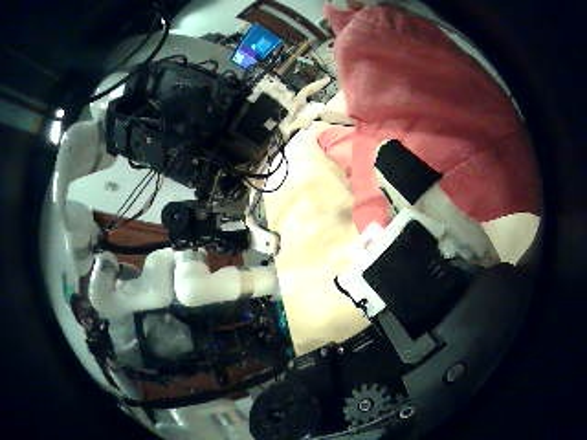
**Question:** Estimate the distance from the camera to the spot at pixel [342, 171]. Answer in millimetres.
**Answer:** I'd say 298 mm.

**Question:** Is the spot at pixel [182, 301] nearer than 500 mm to the camera or not? Return a boolean.
**Answer:** true

**Question:** Estimate the distance from the camera to the spot at pixel [292, 175]. Answer in millimetres.
**Answer:** Roughly 434 mm from the viewpoint.

